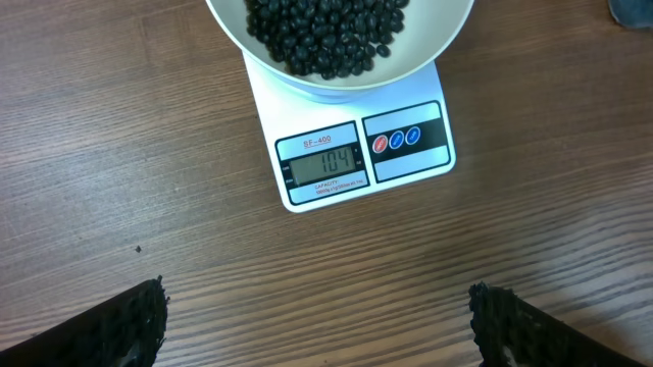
Gripper frame: the white bowl at <436, 16>'s up/down offset from the tool axis? Tell me briefly.
76 mm up.
Moving forward 130 mm along where it's aimed, does the hand stay short of the scale at <352, 148>? Return a boolean.
True
Check the distance from my fingertips to the display at <328, 163>. Answer in a sentence.
The display at <328, 163> is 183 mm away.
How far must the end effector move forward until its tips are level with the white bowl at <436, 16>? Tell me briefly.
179 mm.
left or right to line up w/ the scale at <352, 148>? Tell me briefly.
Confirmed: right.
side-to-side offset of the white bowl at <436, 16> from fingertips
Answer in a sentence.
It's 73 mm right.
